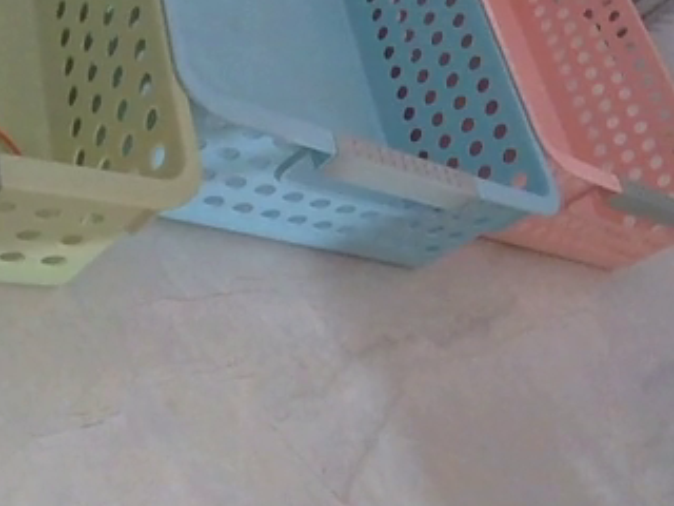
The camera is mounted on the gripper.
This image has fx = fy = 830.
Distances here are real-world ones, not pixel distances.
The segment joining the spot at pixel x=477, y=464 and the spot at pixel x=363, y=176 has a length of 16.4 cm.
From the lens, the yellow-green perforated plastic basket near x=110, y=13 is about 30.2 cm away.
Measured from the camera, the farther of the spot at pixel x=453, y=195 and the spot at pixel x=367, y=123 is the spot at pixel x=367, y=123.
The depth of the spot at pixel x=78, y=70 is 31.1 cm.
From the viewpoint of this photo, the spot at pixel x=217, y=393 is 31.9 cm away.
